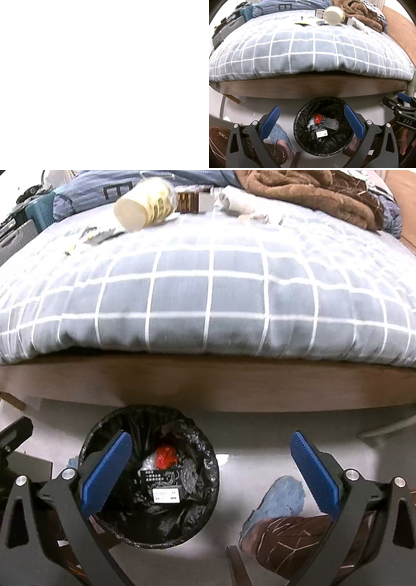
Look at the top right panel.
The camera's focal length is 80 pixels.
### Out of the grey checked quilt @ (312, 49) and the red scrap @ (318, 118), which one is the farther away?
The red scrap

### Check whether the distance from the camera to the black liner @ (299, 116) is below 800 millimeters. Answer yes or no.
Yes

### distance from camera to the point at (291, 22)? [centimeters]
21.6 centimeters

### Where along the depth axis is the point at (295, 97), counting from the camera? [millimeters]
350 millimeters

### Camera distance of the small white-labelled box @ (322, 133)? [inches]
17.3 inches

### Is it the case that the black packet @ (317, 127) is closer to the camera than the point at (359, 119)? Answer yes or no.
No

